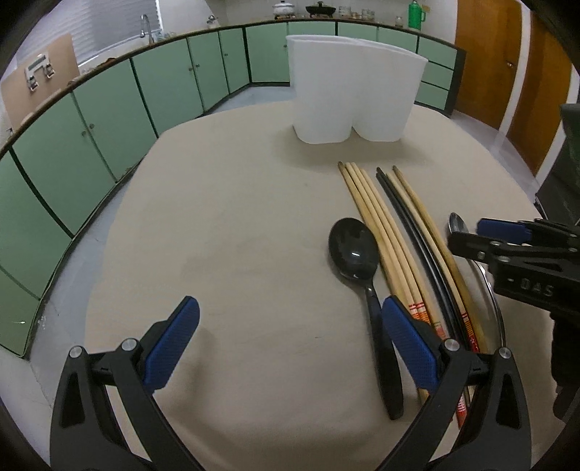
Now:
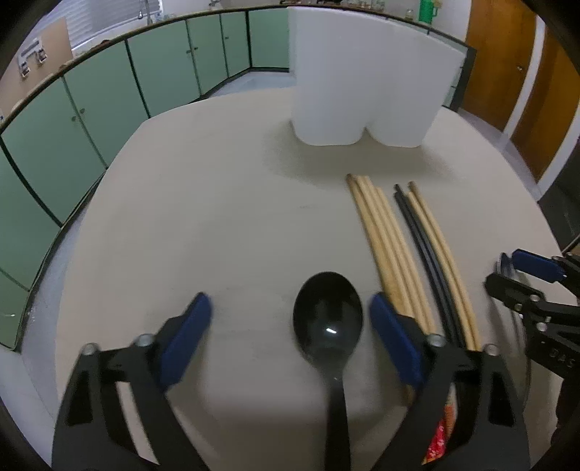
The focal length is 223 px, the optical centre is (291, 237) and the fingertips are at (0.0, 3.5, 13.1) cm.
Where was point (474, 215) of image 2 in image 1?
[449, 189]
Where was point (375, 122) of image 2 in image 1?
[359, 122]
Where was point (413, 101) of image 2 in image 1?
[388, 102]
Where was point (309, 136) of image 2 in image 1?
[308, 137]
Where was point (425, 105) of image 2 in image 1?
[399, 105]
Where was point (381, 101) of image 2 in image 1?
[363, 105]
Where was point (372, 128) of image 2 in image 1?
[358, 127]
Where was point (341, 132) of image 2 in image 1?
[333, 132]
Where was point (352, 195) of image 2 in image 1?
[343, 177]
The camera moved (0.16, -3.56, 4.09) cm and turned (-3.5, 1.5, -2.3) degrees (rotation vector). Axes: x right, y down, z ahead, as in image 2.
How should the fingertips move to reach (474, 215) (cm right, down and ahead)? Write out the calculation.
Match in image 1: (449, 189)
Lens distortion: too large to triangulate
Depth by eye ~ 14.7 cm
Right of the camera ~ 16.3 cm
Down from the camera ~ -2.0 cm
Offset = (right, down, depth) - fingertips = (16.3, -2.0, 14.7) - (0.0, 3.5, 13.1) = (16.3, -5.5, 1.6) cm
Is that point where the fingertips would close? no
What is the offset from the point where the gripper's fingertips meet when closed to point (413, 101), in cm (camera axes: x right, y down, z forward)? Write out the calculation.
Match in image 1: (388, 102)
Lens distortion: too large to triangulate
Depth by eye ~ 14.3 cm
Right of the camera ~ 10.5 cm
Down from the camera ~ -11.7 cm
Offset = (right, down, depth) - fingertips = (10.5, -11.7, 14.3) - (0.0, 3.5, 13.1) = (10.5, -15.2, 1.2) cm
Is that point where the fingertips would close? no
